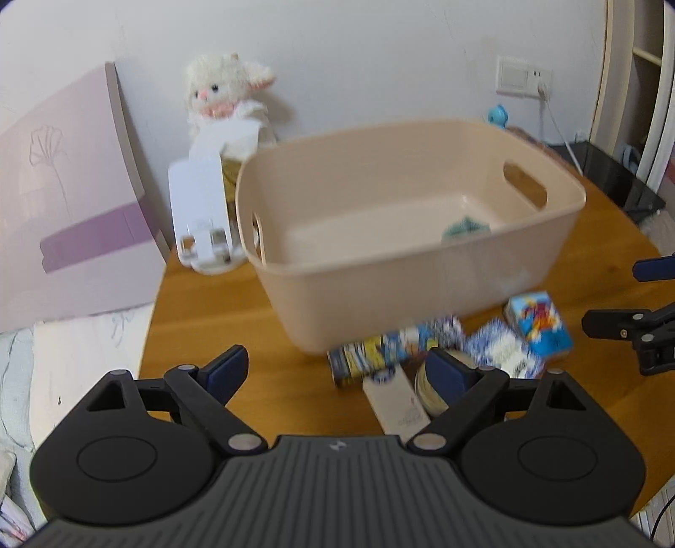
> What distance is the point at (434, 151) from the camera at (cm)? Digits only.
35.5
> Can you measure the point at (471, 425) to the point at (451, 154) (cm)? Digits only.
36.7
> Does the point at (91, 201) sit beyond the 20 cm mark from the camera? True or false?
true
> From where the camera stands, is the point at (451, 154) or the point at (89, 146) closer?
point at (451, 154)
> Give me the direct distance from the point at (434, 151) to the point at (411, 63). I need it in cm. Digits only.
31.0
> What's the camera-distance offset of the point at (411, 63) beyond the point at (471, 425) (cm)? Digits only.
44.2
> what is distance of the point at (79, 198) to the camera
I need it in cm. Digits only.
47.5
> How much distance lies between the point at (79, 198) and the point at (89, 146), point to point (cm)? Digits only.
11.5
